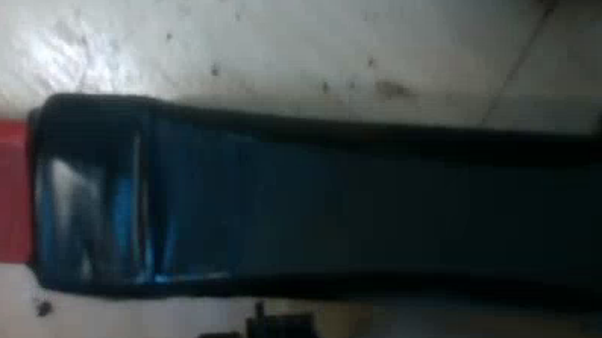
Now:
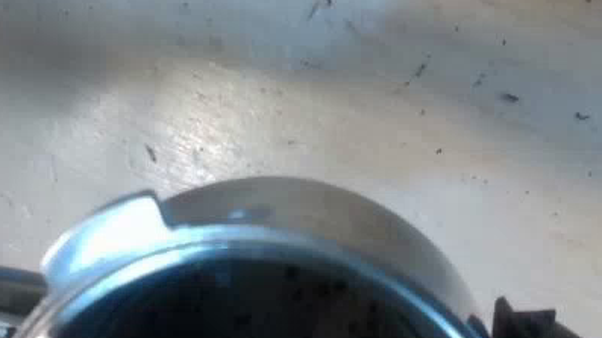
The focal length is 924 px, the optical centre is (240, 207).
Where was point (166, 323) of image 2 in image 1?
out of view
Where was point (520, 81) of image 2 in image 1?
out of view
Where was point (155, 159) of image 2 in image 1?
out of view
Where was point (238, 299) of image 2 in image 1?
out of view
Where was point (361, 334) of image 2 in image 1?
out of view
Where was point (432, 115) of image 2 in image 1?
out of view
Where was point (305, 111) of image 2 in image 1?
out of view
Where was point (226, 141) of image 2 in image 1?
out of view
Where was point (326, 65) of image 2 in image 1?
out of view
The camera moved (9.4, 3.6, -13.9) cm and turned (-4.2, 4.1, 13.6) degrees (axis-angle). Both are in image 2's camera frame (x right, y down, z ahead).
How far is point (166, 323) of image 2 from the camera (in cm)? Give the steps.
Same point in image 1: out of view, so can't triangulate
Depth by eye ≈ 11.7 cm
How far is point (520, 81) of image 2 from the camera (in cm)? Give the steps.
Same point in image 1: out of view, so can't triangulate
Depth by eye ≈ 23.1 cm
